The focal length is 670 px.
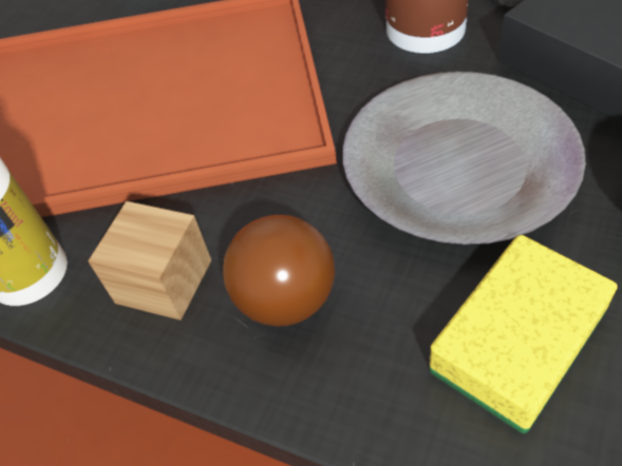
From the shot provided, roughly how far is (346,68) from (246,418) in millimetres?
311

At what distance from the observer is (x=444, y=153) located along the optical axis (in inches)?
19.14

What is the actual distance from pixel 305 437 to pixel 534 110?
0.946 feet

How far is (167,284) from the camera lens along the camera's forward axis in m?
0.401

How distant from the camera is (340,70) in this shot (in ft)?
1.844

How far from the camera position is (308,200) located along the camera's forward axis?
1.567 feet

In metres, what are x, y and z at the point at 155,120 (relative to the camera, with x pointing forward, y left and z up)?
(0.542, 0.125, 0.091)

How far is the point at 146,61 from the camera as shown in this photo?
59.1cm

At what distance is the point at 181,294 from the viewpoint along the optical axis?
421mm

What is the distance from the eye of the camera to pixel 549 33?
1.619 feet

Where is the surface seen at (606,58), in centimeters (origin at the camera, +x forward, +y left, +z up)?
(47.0, -21.0, 12.4)

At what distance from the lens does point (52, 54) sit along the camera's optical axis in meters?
0.612

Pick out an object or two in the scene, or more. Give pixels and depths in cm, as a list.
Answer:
- block (151,259): 39.9 cm
- plate (464,157): 48.2 cm
- sponge (521,331): 36.3 cm
